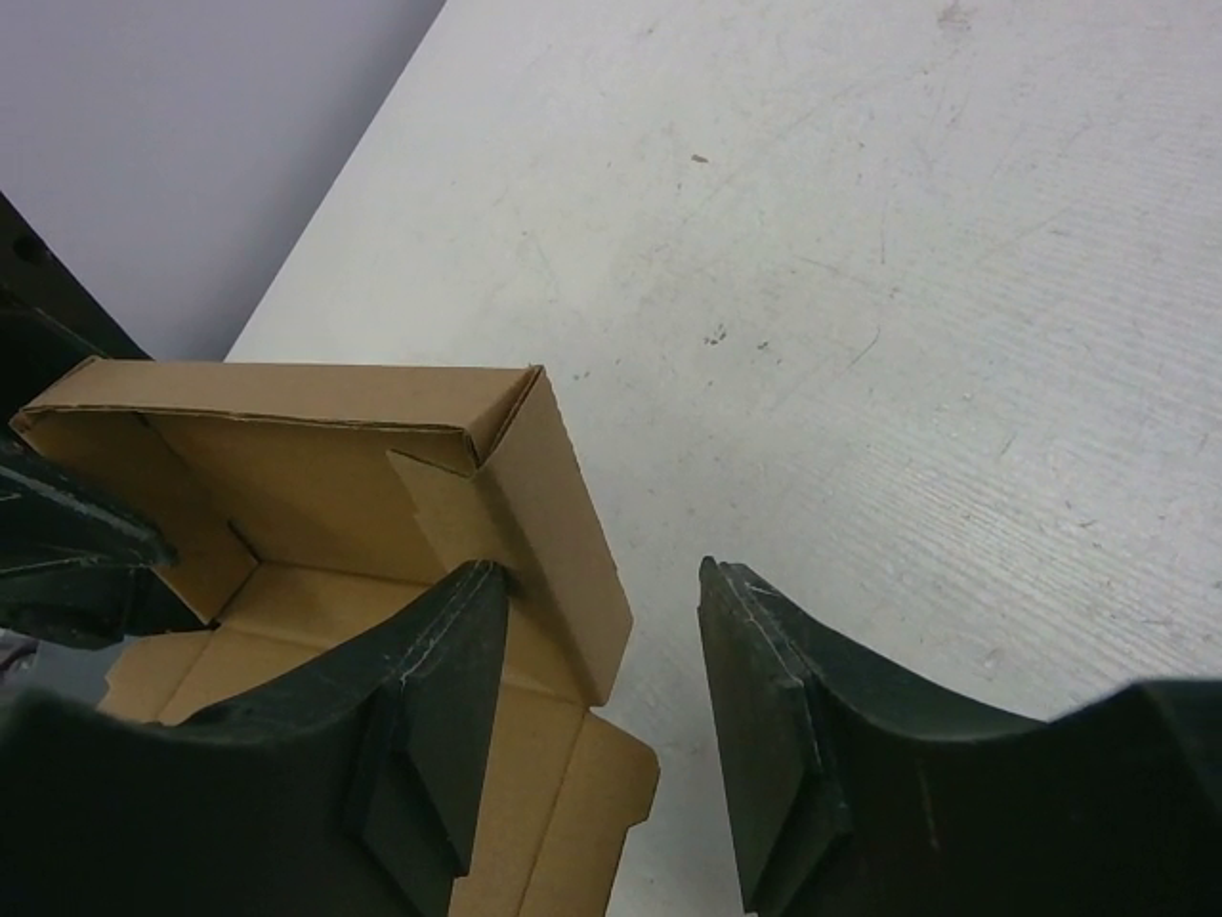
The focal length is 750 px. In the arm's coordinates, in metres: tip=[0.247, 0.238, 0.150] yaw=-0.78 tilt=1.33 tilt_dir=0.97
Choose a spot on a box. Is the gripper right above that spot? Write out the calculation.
Box: pixel (316, 491)
Spot straight below the gripper: (592, 550)
Offset right in the image: about -0.075 m
Offset up in the image: about 0.023 m
Image right, in the arm's axes = (cos(yaw), sin(yaw)) = (cos(-0.78), sin(-0.78)) = (0.711, -0.703)
Image up, in the arm's axes = (-sin(yaw), cos(yaw)) = (0.703, 0.711)
Move = offset right * image right + offset up * image up = -0.075 * (0.711, -0.703) + 0.023 * (0.703, 0.711) = (-0.037, 0.069) m
New position = tip + move = (0.247, 0.238) + (-0.037, 0.069) = (0.210, 0.307) m
Distance to move = sqrt((-0.037)^2 + 0.069^2) = 0.078 m
Lined up (within 0.02 m)? 0.078 >= 0.02, so no
